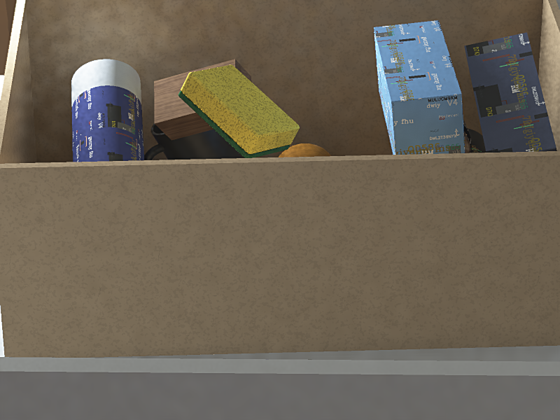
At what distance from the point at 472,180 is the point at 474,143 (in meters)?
0.32

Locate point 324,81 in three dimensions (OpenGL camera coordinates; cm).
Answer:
(5.1, 14.8, -239.2)

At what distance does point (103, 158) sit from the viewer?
7.142 feet

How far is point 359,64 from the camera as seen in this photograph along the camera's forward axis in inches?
93.80

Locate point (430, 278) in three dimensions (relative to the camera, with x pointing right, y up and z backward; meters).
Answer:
(0.150, -0.069, -2.069)

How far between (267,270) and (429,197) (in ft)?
0.58

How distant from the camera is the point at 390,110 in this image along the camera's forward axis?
209.5 centimetres

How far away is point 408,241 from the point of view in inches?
80.57

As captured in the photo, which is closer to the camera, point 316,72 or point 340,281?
point 340,281

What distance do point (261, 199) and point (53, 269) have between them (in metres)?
0.22

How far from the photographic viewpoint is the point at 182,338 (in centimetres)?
209.3

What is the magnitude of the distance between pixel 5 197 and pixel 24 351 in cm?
17.8

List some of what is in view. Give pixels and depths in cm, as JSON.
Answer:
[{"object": "box", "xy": [418, 89], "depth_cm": 207.8}]

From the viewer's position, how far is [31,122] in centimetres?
236.4

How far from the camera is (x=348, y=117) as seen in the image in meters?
2.42

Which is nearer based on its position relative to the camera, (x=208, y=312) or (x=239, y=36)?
(x=208, y=312)

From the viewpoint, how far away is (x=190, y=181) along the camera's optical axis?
2003mm
